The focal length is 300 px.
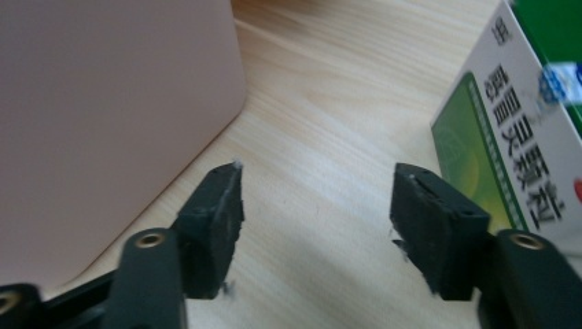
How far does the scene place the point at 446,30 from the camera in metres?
0.214

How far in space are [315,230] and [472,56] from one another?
10.5cm

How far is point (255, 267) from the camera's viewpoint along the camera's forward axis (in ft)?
0.452

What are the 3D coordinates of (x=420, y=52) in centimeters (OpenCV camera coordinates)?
(8.9, -7.7, 20.4)

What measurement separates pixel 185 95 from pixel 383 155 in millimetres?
107

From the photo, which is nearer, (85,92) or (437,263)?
(437,263)

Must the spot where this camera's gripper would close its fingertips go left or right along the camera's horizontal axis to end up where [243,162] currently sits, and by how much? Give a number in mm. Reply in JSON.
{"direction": "left", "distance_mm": 35}

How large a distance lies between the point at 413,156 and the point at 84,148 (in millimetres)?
153

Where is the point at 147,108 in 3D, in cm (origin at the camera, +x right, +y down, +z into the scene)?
(-5.8, -2.3, 12.1)

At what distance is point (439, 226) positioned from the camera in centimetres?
7.2

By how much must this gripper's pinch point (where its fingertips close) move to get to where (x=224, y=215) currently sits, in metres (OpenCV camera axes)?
(-0.026, 0.007, -0.035)

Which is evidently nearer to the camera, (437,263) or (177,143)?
(437,263)

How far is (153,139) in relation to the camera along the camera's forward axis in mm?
132

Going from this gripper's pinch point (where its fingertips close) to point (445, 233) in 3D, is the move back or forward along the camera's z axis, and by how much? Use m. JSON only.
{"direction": "back", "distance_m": 0.043}

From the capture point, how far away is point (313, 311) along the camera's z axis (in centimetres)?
12.8

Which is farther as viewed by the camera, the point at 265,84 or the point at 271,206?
the point at 265,84

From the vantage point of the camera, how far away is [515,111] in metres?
0.102

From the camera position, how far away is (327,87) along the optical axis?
0.191 meters

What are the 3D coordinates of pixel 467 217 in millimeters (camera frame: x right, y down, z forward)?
(40, 12, 67)

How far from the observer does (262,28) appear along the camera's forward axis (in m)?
0.222

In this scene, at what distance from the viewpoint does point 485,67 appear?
12.0cm

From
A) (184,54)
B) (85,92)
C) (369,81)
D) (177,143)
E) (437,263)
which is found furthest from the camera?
(369,81)

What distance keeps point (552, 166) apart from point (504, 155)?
2.1 centimetres

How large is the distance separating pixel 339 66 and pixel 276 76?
1.68 inches

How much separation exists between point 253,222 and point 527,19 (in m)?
0.135

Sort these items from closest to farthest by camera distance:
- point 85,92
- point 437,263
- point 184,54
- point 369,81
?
point 437,263 → point 85,92 → point 184,54 → point 369,81

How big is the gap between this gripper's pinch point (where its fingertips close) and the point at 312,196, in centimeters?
4.3
